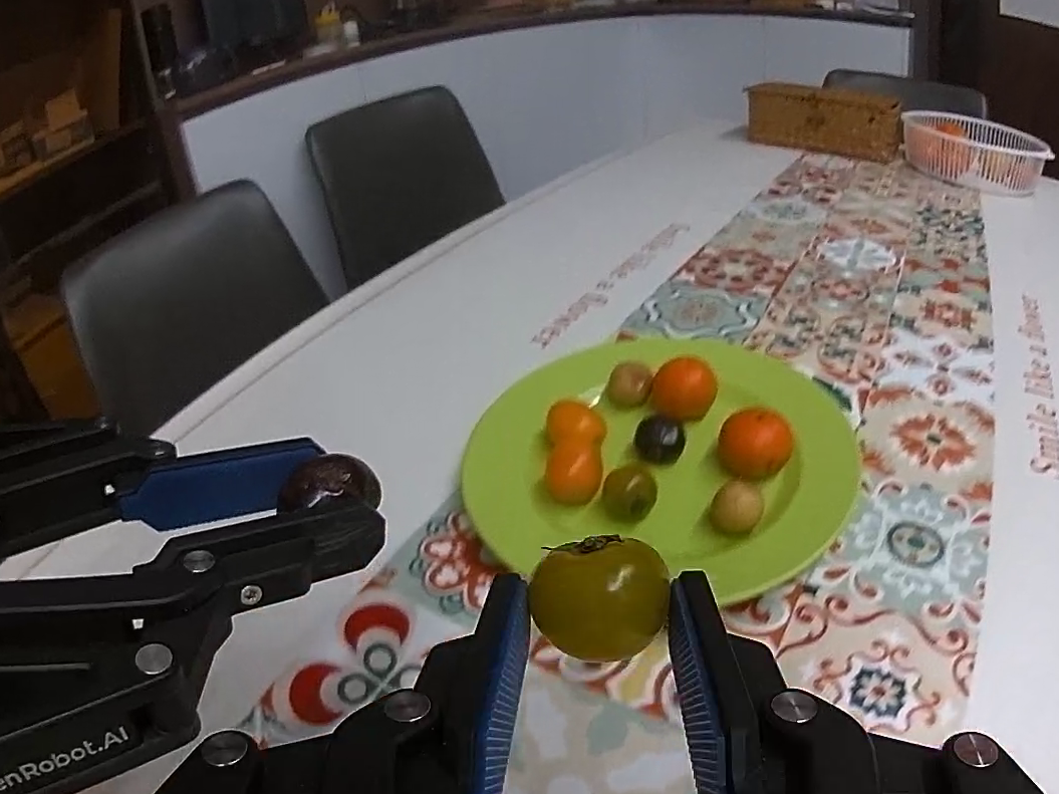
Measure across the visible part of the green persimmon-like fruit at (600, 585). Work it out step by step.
Actual span: about 2.6 cm
Edges: (600, 535), (600, 663)
Span in the image = 663 - 535 = 128 px
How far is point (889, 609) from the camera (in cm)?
26.0
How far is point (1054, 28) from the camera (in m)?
1.379
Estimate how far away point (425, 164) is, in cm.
109.1
